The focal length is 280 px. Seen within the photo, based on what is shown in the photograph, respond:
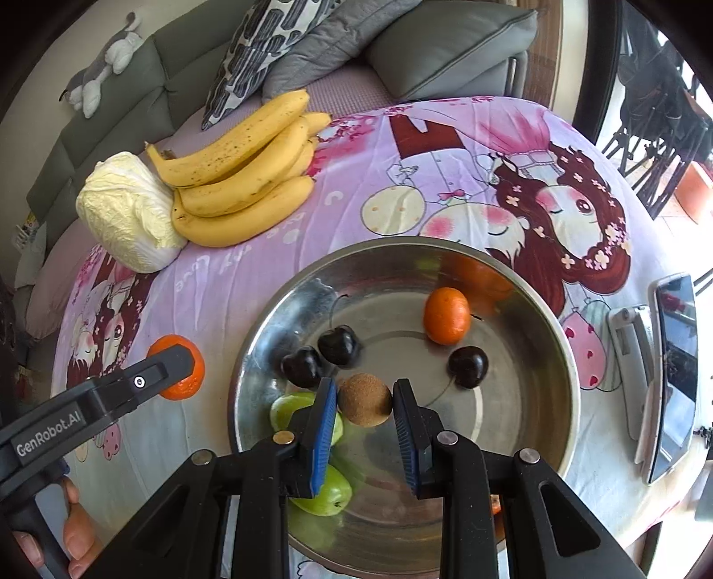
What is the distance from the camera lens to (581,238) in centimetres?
18.2

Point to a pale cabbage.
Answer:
(129, 212)

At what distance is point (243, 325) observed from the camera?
22.7cm

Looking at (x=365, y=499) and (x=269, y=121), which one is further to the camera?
(x=269, y=121)

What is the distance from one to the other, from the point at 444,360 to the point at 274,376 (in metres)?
0.125

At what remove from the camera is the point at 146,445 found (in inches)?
7.99

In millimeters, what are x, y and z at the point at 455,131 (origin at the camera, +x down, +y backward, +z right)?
(-228, -272, 117)

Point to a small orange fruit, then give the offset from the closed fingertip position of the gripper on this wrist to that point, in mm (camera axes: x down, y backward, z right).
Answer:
(447, 315), offset (-36, -34, 52)

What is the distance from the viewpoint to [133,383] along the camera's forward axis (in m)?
0.090

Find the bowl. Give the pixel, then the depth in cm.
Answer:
[526,294], 15.5 cm

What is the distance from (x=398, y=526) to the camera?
0.470 ft

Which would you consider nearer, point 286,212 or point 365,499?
point 365,499

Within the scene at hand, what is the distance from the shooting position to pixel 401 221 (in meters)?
0.225

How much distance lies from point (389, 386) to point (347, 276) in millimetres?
86

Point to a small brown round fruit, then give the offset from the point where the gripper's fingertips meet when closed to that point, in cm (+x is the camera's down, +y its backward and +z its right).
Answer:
[365, 406], offset (0.4, 1.5, 0.0)

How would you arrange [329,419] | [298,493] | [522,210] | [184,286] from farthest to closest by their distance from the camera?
[184,286], [522,210], [329,419], [298,493]

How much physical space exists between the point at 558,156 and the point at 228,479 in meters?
0.391

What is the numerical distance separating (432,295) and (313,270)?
87mm

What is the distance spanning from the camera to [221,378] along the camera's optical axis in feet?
0.702

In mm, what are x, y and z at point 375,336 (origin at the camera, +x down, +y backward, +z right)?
(17, -200, 10)

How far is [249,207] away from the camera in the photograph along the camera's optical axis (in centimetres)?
25.4

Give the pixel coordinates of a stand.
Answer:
[632,373]
